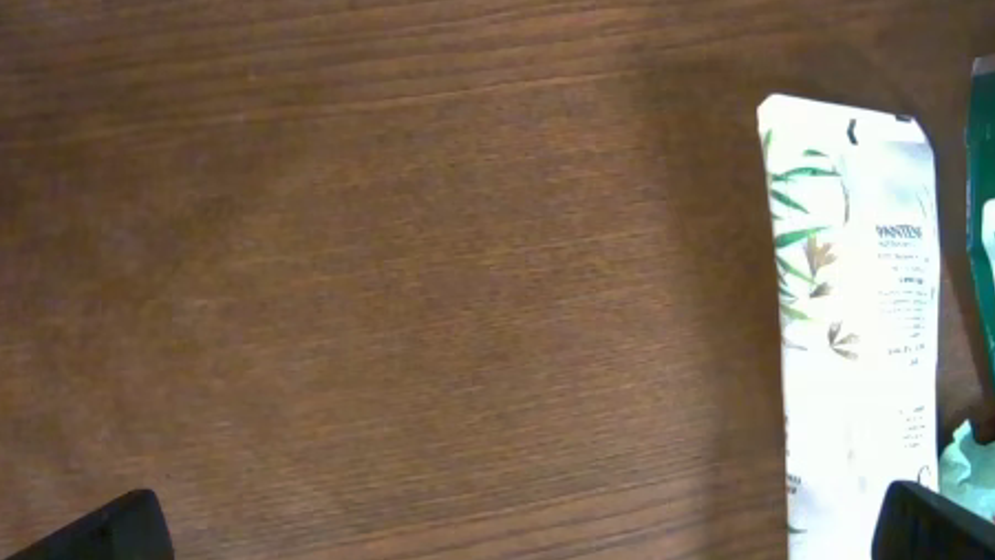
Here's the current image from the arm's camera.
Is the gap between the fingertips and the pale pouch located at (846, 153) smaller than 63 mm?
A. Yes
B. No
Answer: B
